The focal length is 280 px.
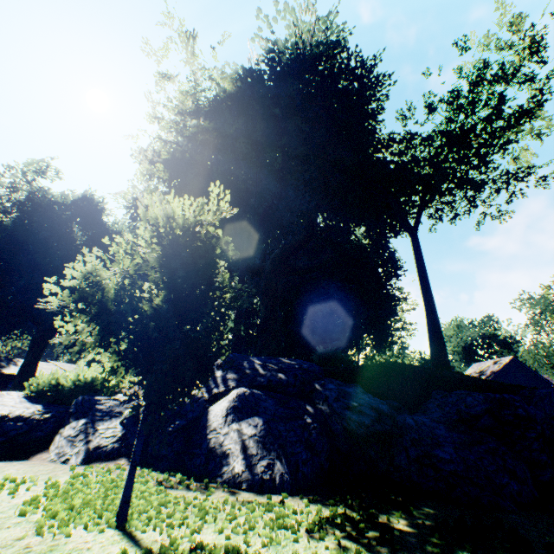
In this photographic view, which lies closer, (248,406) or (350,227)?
(248,406)

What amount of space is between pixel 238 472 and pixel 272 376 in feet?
9.92

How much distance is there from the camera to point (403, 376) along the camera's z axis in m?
9.08

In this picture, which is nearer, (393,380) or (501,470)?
(501,470)

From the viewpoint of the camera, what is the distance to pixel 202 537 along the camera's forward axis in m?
3.47

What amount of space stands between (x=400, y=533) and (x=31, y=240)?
4100 cm

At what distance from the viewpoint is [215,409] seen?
7188 mm

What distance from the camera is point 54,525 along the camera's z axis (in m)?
3.51

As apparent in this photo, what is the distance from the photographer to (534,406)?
377 inches

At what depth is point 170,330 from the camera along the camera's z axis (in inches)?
164

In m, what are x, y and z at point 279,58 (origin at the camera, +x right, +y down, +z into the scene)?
(0.14, -14.08, 17.84)

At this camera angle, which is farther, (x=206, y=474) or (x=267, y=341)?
(x=267, y=341)

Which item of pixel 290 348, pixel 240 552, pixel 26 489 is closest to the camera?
pixel 240 552

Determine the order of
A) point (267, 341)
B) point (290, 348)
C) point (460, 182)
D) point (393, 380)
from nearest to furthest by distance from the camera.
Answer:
point (393, 380), point (460, 182), point (267, 341), point (290, 348)

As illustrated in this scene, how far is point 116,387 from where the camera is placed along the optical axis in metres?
4.12

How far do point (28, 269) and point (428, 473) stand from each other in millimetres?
38545

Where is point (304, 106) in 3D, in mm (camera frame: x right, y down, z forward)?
(2143, -13365, 21766)

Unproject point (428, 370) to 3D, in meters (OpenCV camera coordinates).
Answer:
(5.15, 3.19, 9.40)

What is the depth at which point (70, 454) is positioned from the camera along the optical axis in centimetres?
654

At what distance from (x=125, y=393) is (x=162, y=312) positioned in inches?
45.4

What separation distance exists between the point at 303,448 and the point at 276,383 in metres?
2.09

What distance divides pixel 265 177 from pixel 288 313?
1940 centimetres

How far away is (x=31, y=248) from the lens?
105 ft
